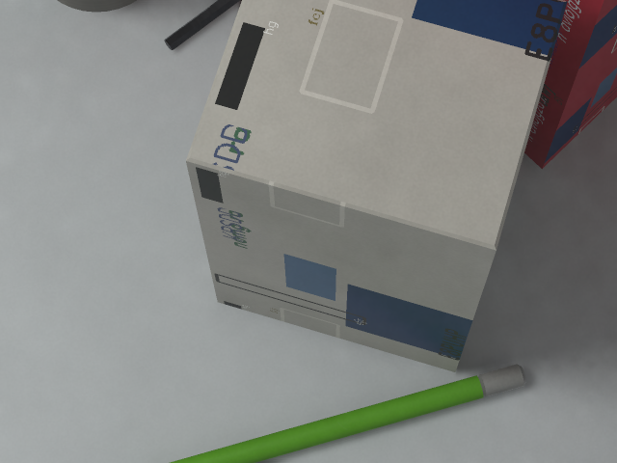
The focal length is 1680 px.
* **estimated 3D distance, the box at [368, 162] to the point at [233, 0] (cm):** 17.1
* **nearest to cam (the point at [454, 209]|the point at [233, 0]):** point at [454, 209]
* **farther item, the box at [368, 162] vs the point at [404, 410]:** point at [404, 410]
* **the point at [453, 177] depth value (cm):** 40.6
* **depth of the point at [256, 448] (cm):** 51.2
